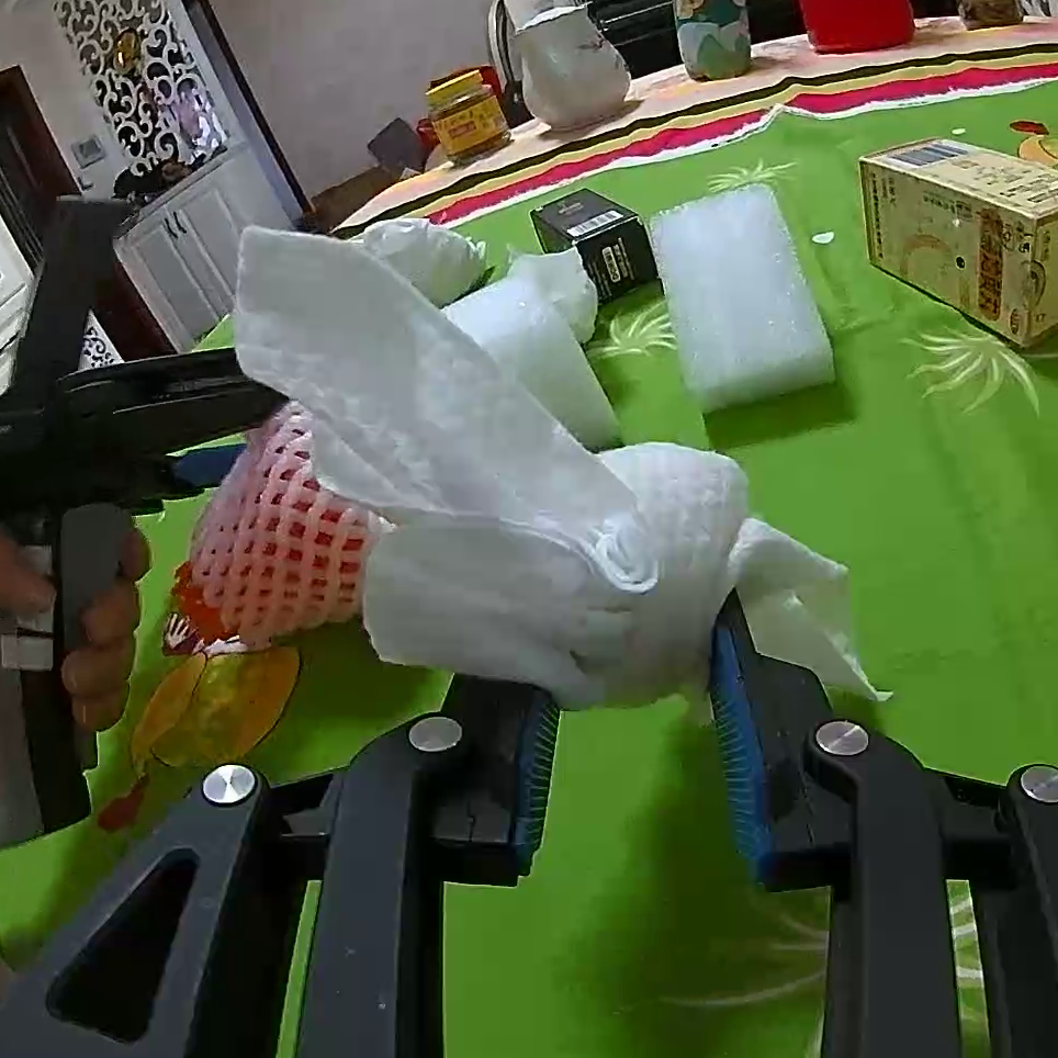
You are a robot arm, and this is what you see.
If you scanned the image starting at its right edge, which would you reach last, the yellow-lidded jar or the white foam block at (744, 301)? the yellow-lidded jar
If you widened the canvas to add room next to the white foam block at (744, 301) on the side away from the white teapot, which edge would you extend, right or left? right
Someone sees this photo directly on a screen. Which half, right or left, should they look at to find the yellow carton at (986, 246)? right
